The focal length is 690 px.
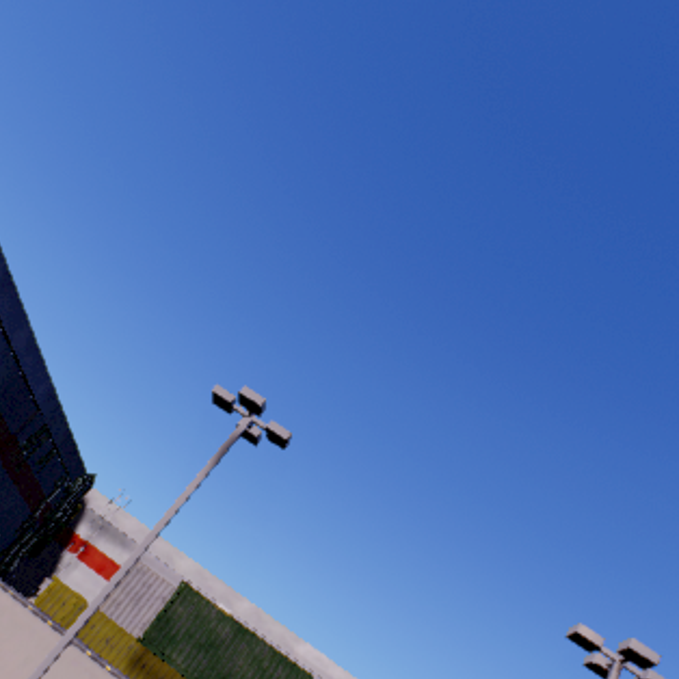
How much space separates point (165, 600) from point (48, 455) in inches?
380

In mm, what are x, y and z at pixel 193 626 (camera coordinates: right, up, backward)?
(-5728, -11254, -27313)

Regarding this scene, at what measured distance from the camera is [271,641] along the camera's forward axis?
37.5 m

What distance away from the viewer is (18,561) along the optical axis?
37515 mm

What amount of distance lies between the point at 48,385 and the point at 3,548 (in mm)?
10889

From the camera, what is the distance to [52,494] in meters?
36.7

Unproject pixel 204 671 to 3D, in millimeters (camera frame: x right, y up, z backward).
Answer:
(-5136, -12623, -26468)

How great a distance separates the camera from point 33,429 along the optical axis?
102 feet

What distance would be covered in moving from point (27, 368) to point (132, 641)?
11.5 m

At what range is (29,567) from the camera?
37.8m

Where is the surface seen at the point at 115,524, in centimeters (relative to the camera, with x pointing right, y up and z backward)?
(-1274, -1054, -3958)

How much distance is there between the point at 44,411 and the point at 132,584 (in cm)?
859

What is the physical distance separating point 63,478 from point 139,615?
10597 mm

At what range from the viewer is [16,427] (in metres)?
30.2

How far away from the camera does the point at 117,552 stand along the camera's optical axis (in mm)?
38937

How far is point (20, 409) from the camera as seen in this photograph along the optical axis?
2979 cm

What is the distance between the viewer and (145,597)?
30.0m
